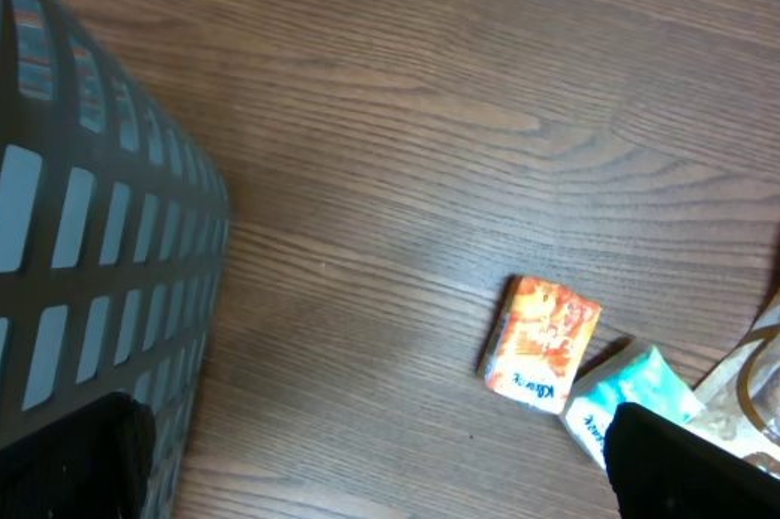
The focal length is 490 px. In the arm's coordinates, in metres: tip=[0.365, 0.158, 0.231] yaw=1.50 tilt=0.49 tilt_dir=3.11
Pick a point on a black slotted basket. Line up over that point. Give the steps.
Black slotted basket: at (65, 220)
Going straight down, the gripper lands at: (380, 312)
Offset right in the picture ≈ -0.076 m
Offset up in the picture ≈ 0.042 m
Picture right, in the arm's axes = (cos(yaw), sin(yaw)) = (cos(1.50), sin(1.50)) = (0.071, 0.997)
Picture up, in the arm's axes = (-sin(yaw), cos(yaw)) = (-0.997, 0.071)
Move = offset right × picture right + offset up × picture up = -0.076 × (0.071, 0.997) + 0.042 × (-0.997, 0.071) = (-0.047, -0.073) m
New position = tip + move = (0.365, 0.158) + (-0.047, -0.073) = (0.318, 0.085) m
Length of the move = √((-0.047)² + (-0.073)²) = 0.087 m
Lined up already (within 0.02 m)? 0.087 ≥ 0.02, so no
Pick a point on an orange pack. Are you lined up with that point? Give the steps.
Orange pack: at (547, 317)
Going straight down, the gripper lands at: (380, 312)
Offset right in the picture ≈ 0.105 m
Offset up in the picture ≈ 0.000 m
Picture right, in the arm's axes = (cos(yaw), sin(yaw)) = (cos(1.50), sin(1.50)) = (0.071, 0.997)
Picture up, in the arm's axes = (-sin(yaw), cos(yaw)) = (-0.997, 0.071)
Move = offset right × picture right + offset up × picture up = 0.105 × (0.071, 0.997) + 0.000 × (-0.997, 0.071) = (0.007, 0.105) m
New position = tip + move = (0.365, 0.158) + (0.007, 0.105) = (0.372, 0.263) m
Length of the move = √(0.007² + 0.105²) = 0.105 m
Lined up (within 0.02 m)? 0.105 ≥ 0.02, so no
